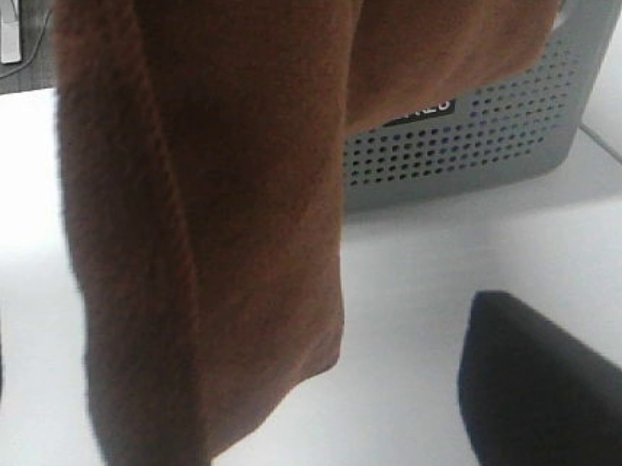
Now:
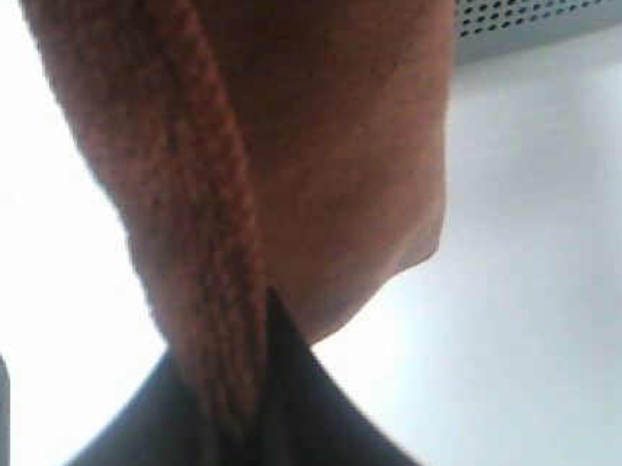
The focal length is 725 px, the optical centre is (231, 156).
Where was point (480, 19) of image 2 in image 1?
[404, 166]
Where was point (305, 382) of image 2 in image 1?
on the gripper
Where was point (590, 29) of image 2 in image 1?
[500, 181]
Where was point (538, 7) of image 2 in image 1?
[454, 159]
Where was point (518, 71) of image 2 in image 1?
[438, 214]
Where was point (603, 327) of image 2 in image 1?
hidden
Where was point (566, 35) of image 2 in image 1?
[479, 185]
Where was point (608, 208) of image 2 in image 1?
hidden
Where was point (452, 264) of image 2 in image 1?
[377, 389]
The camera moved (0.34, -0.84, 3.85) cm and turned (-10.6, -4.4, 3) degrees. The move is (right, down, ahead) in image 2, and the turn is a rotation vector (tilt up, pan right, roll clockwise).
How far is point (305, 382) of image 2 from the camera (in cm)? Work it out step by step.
In image 1: it moves with the camera, so can't triangulate
Depth by eye ~ 8.7 cm
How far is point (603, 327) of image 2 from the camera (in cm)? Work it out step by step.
In image 1: hidden, so can't triangulate
Depth by eye ~ 37.0 cm
